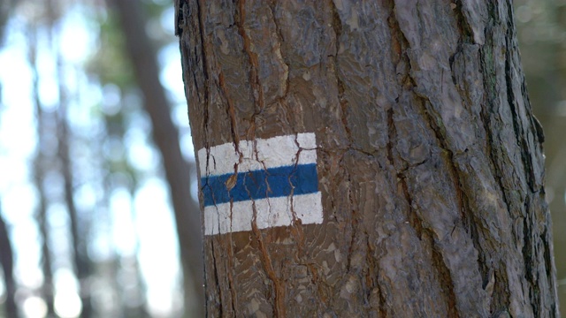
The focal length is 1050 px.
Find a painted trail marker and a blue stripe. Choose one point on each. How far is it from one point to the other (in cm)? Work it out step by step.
Painted trail marker: pixel (260, 184), depth: about 109.7 cm
Blue stripe: pixel (261, 184), depth: about 109.6 cm
Gap in the image plane: about 0.1 cm
Depth gap = 109.7 - 109.6 = 0.1 cm
Distance = sqrt(gap in the image plane^2 + depth gap^2) = sqrt(0.1^2 + 0.1^2) = 0.1 cm
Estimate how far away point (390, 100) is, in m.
1.07
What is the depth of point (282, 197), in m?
1.08
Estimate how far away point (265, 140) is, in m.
1.09
